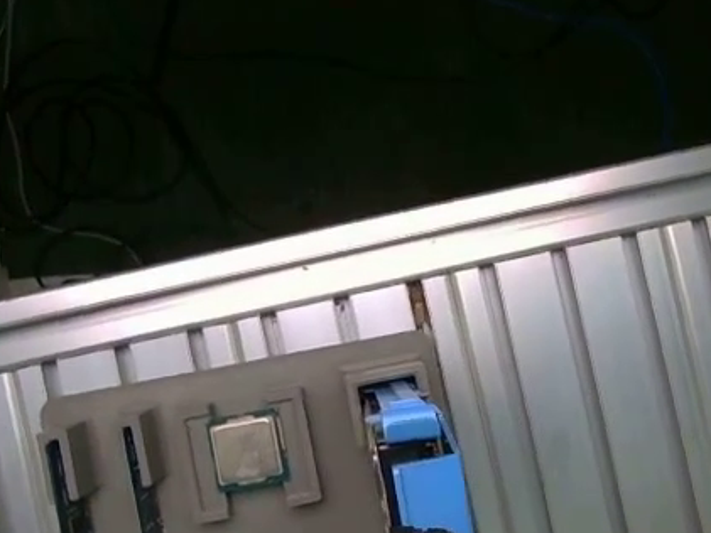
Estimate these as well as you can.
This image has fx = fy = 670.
Along the viewing direction, how far away is the spot at column 495, row 270? Use cm.
Answer:
About 35.6 cm.
Is the spot at column 694, row 231 more in the foreground than the spot at column 271, row 142? True or false?
Answer:
True.
Give me the depth of the spot at column 269, row 122. Use cm.
Answer:
120.8 cm.
